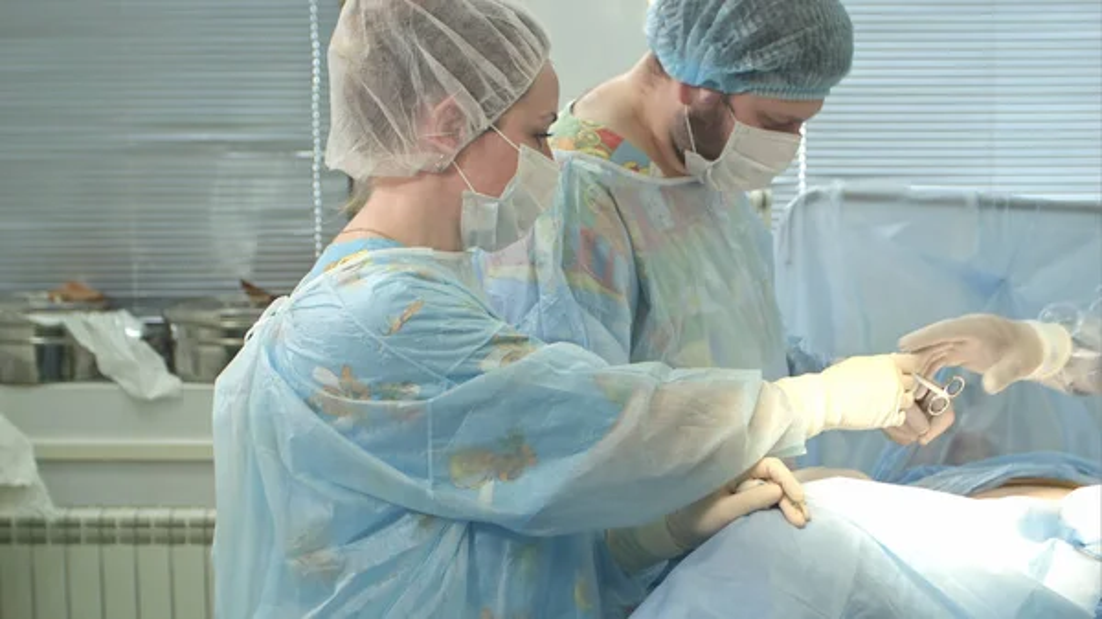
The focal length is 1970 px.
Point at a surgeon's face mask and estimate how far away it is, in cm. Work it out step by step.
Pixel: (511, 202)
Edges: (465, 247), (550, 160)
Size in pixels = sqrt((550 - 465)**2 + (247 - 160)**2) = 122 px
Physical size ~ 12.6 cm
Distance = focal length * physical size / size in pixels = 1970 * 12.6 / 122 = 203.5 cm
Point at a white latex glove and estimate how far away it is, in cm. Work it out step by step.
Pixel: (711, 517)
Edges: (612, 555), (798, 482)
Size in pixels = sqrt((798 - 612)**2 + (555 - 482)**2) = 200 px
Physical size ~ 19.9 cm
Distance = focal length * physical size / size in pixels = 1970 * 19.9 / 200 = 196.0 cm
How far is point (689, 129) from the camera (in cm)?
242.5
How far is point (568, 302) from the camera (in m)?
2.243
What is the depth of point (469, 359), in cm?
185.7
